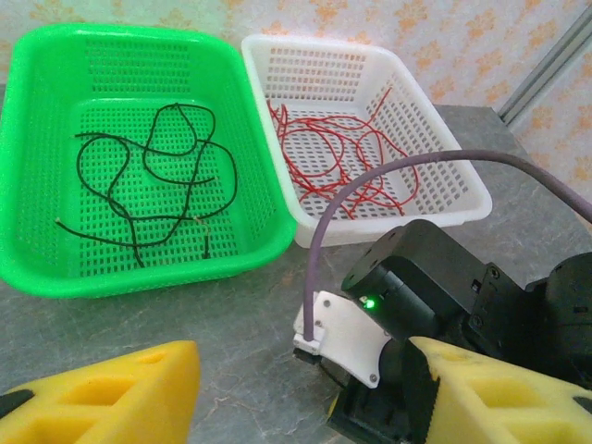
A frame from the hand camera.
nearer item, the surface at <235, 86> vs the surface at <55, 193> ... The surface at <55, 193>.
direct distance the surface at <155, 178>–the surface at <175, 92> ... 16 centimetres.
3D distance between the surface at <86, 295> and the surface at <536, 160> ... 86 centimetres.
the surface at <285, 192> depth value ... 37 centimetres.
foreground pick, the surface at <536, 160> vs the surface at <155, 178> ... The surface at <155, 178>.
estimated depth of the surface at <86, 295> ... 28 centimetres.
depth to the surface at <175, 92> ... 55 centimetres.
